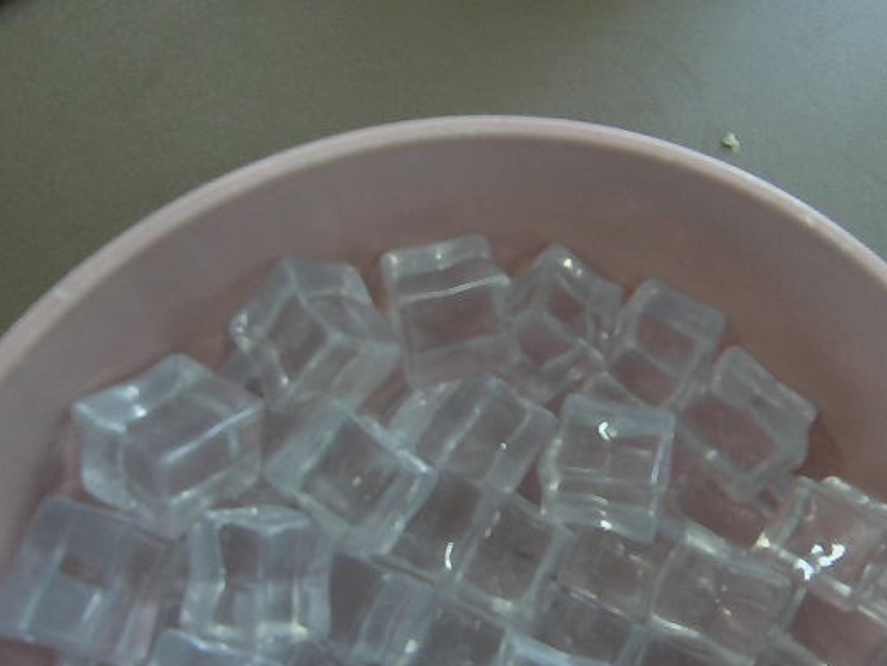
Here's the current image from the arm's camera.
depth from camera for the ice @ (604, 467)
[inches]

6.5 in

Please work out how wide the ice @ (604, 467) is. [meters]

0.026 m

